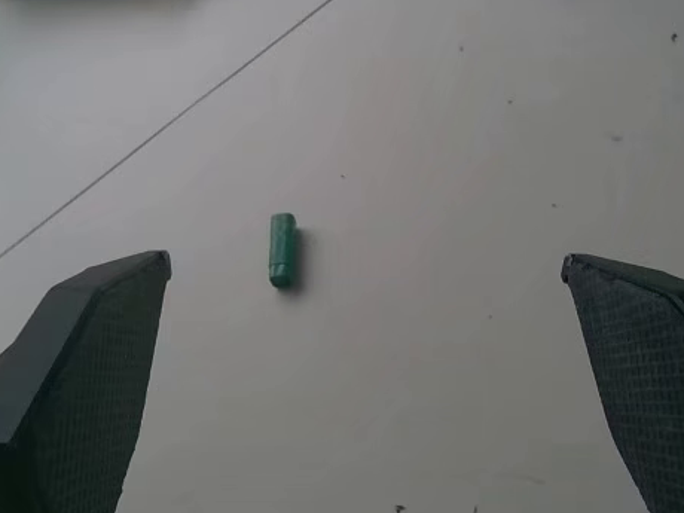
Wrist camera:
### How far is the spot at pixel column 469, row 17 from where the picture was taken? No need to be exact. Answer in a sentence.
It's roughly 12 inches from the lens.

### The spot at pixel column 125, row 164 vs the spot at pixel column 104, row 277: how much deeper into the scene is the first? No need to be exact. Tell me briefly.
Around 8 inches deeper.

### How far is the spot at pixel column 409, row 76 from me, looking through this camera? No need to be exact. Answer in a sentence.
The depth is 11 inches.

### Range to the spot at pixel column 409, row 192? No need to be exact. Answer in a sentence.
Its depth is about 9 inches.

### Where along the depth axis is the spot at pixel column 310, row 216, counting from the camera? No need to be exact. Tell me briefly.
Approximately 9 inches.

